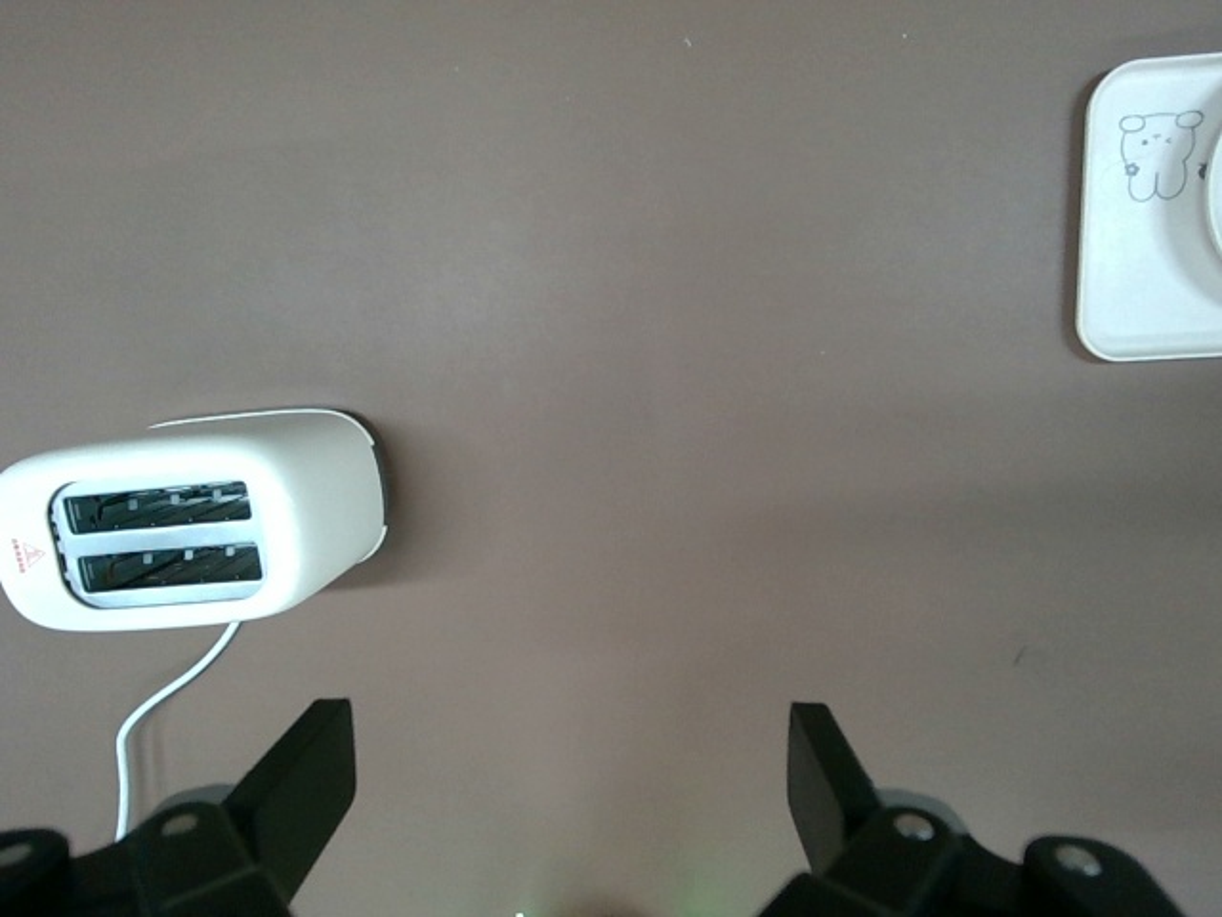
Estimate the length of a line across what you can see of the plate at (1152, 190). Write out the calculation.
Real size ≈ 22.2 cm
Edge pixels: (1149, 60), (1149, 358)
Apparent size = 358 - 60 = 298 px
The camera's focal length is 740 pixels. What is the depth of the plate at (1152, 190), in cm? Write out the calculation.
Distance = focal length · real size / apparent size = 740 · 22.2 / 298 = 55.1 cm
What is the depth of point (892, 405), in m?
0.605
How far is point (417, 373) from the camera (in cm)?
61.9
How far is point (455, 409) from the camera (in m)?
0.623
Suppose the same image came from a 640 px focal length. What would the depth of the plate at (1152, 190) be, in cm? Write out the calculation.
Distance = focal length · real size / apparent size = 640 · 22.2 / 298 = 47.7 cm
